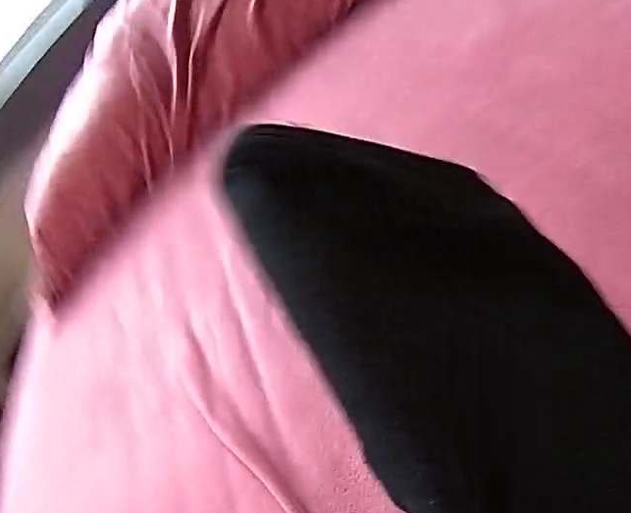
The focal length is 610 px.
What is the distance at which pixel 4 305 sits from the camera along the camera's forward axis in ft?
6.099

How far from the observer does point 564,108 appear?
402mm

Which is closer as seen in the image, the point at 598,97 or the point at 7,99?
the point at 598,97

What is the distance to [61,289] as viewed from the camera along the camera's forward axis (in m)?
1.086

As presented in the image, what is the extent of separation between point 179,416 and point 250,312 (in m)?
0.101

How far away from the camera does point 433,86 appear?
0.561m

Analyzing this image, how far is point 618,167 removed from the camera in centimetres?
32.8

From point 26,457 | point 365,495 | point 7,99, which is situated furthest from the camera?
point 7,99

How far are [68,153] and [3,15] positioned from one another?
1002 millimetres

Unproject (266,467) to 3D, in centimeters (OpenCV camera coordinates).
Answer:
(-3.2, 12.3, 34.8)

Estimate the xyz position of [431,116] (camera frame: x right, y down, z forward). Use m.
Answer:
(0.096, -0.124, 0.517)

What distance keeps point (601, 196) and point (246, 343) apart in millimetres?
277

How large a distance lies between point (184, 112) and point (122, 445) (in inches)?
26.36

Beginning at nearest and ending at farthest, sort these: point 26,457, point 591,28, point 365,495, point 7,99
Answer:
point 365,495 → point 591,28 → point 26,457 → point 7,99

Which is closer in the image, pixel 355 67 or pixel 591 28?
pixel 591 28

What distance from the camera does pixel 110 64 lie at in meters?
1.063

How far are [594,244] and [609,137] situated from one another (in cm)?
9.3

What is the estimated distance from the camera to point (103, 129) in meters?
1.033

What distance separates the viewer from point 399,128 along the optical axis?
539 millimetres

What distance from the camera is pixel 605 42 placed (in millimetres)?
431

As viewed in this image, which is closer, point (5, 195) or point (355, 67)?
point (355, 67)

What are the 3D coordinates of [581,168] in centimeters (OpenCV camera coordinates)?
(15.9, -5.9, 34.9)

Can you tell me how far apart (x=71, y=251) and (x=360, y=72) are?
63.9cm
